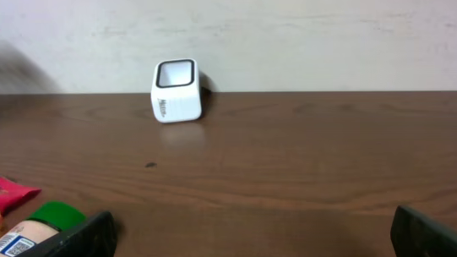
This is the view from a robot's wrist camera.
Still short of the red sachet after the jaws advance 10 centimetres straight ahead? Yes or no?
yes
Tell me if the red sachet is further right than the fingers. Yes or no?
no
